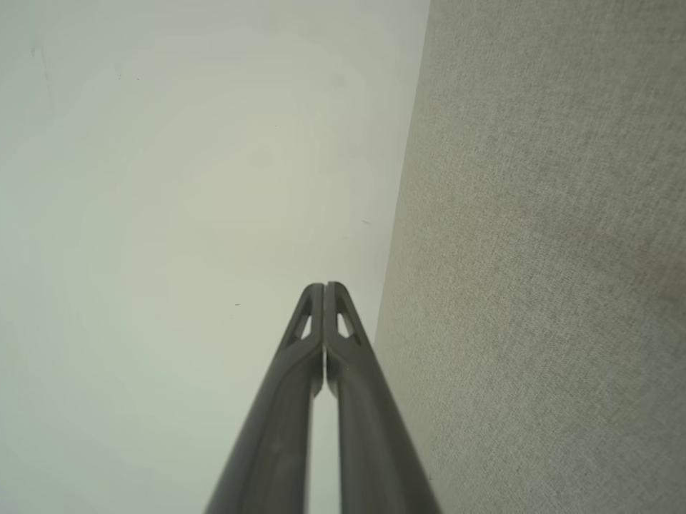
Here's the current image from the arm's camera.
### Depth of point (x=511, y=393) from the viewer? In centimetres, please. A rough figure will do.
20 centimetres

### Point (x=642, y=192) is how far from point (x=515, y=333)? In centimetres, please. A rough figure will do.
10 centimetres

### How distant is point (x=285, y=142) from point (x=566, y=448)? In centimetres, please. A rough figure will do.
45 centimetres

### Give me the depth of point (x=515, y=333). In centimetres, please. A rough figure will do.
20 centimetres

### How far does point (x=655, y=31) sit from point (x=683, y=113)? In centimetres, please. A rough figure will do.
4 centimetres

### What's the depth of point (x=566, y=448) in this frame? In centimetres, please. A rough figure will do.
16 centimetres

